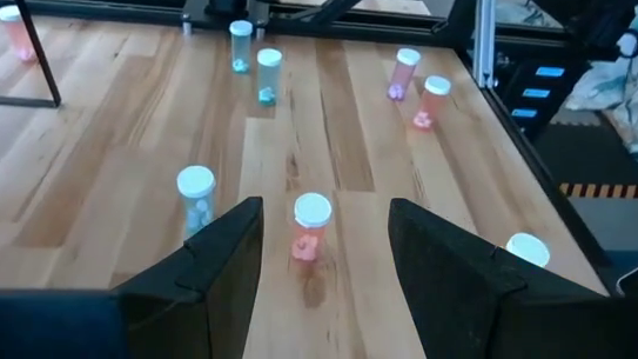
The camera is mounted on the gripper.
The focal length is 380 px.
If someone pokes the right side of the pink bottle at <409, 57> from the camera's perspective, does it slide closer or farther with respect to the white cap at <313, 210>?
Closer

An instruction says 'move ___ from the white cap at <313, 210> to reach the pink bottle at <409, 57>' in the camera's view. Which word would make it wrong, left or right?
Left

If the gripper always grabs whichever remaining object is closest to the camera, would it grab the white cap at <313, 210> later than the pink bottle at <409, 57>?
No

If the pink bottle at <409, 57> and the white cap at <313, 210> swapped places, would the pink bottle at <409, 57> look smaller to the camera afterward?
No

